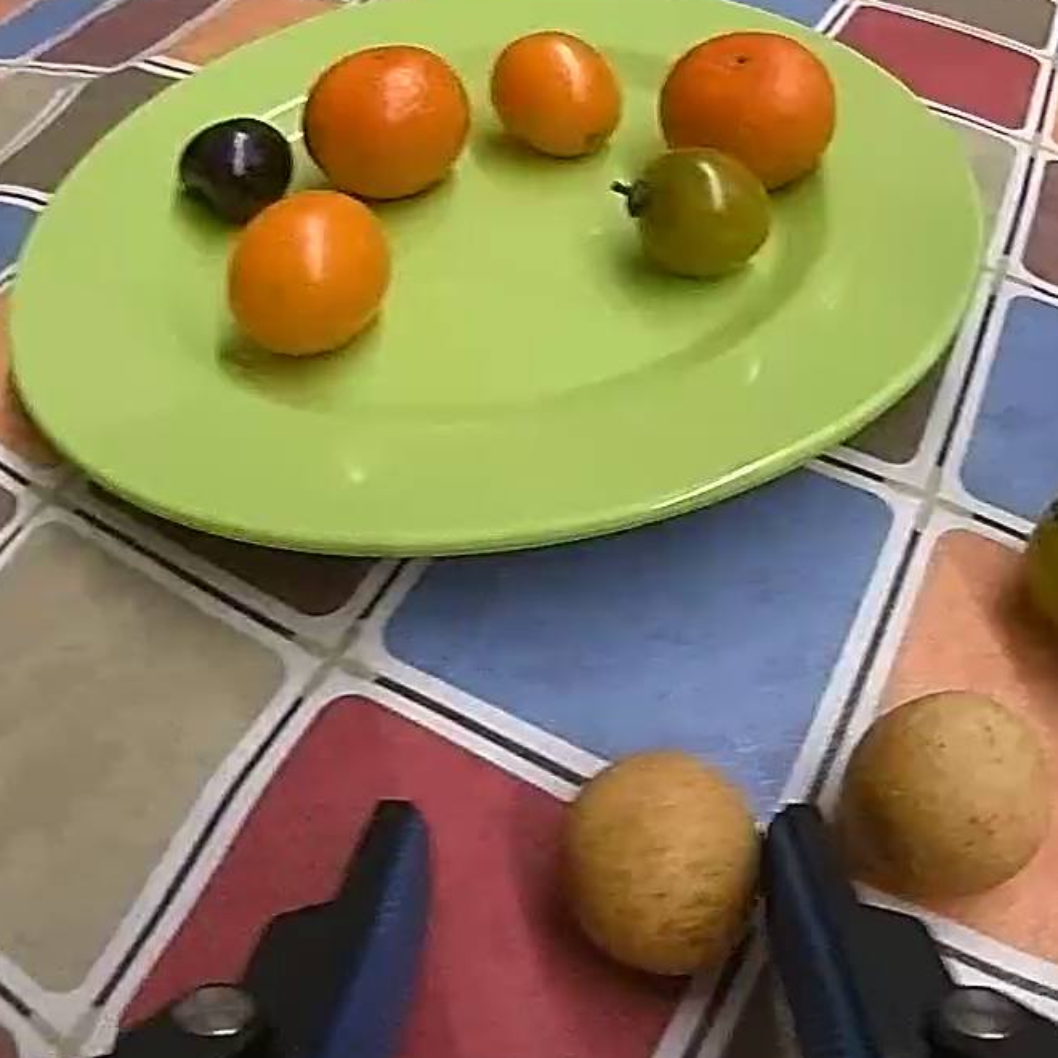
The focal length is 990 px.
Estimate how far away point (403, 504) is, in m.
0.149
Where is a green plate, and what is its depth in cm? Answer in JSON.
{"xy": [539, 388], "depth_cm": 18.2}
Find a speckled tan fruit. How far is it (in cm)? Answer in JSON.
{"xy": [664, 837], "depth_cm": 11.4}
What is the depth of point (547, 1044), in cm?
12.0
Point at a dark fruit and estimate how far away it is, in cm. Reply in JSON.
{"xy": [236, 165], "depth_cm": 20.6}
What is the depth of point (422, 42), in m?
0.255
